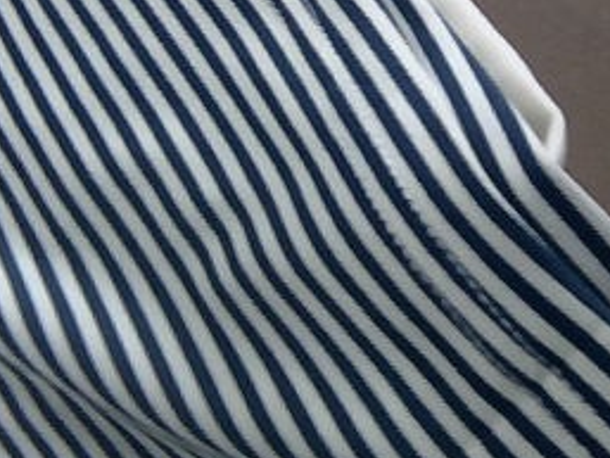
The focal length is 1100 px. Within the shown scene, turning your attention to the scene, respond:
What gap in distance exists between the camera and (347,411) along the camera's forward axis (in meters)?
0.212

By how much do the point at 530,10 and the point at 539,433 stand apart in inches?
3.45

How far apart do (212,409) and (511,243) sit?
0.067 metres

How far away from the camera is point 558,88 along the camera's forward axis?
220 mm

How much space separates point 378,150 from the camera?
0.709 ft

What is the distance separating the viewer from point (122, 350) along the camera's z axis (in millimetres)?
231

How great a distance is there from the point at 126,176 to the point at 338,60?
55 mm

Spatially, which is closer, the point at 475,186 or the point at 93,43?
the point at 475,186

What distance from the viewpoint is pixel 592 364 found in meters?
0.195

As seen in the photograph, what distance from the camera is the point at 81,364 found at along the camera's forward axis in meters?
0.233

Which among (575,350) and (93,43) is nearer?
(575,350)

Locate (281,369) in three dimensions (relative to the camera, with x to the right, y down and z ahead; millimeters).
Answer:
(-4, 27, 220)

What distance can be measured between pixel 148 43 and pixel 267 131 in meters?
0.041

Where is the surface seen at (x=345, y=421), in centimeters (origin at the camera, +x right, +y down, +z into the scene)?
(0.8, 3.7, 21.2)

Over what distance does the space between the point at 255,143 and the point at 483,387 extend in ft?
0.231

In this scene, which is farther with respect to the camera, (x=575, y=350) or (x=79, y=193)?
(x=79, y=193)

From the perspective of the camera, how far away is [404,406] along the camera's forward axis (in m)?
0.209

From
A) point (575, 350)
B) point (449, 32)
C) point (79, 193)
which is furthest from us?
point (79, 193)

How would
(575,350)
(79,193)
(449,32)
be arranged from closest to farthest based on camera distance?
(575,350) → (449,32) → (79,193)

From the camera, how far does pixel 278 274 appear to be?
0.226 metres

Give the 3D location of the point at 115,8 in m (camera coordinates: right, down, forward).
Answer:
(-0.044, -0.051, 0.258)

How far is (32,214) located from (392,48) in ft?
0.295

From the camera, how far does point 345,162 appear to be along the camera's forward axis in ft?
0.721
